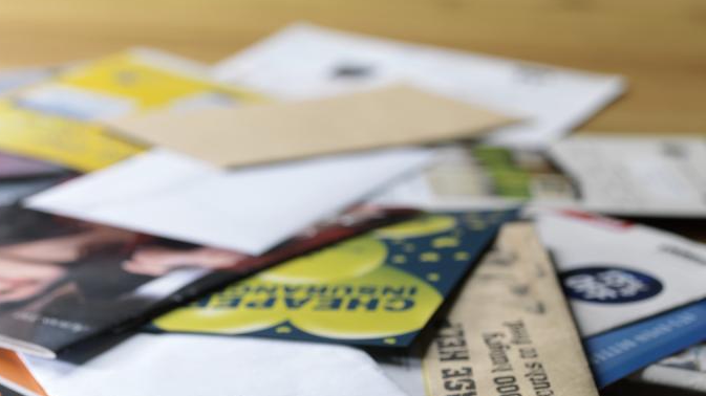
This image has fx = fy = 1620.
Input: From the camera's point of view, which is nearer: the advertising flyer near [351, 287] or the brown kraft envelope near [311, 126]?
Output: the advertising flyer
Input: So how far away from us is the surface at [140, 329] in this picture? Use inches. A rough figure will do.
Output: roughly 24 inches
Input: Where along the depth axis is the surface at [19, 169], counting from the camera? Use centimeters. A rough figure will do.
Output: roughly 75 centimeters
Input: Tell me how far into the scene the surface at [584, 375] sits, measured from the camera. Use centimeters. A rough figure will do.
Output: roughly 56 centimeters
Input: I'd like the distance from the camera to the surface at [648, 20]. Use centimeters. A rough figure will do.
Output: roughly 102 centimeters
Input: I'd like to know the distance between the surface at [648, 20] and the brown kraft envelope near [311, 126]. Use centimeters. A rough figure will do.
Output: roughly 32 centimeters
